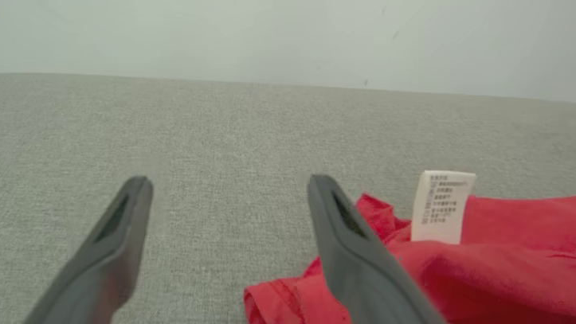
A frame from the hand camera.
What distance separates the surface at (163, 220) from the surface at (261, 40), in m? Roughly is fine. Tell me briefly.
Just about 0.49 m.
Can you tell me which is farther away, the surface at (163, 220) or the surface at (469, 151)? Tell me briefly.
Farther: the surface at (469, 151)
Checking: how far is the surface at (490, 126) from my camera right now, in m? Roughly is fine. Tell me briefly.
Looks like 0.38 m.
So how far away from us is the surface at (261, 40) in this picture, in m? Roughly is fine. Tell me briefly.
About 0.65 m.
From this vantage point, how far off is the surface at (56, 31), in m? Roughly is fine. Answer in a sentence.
I'd estimate 0.59 m.
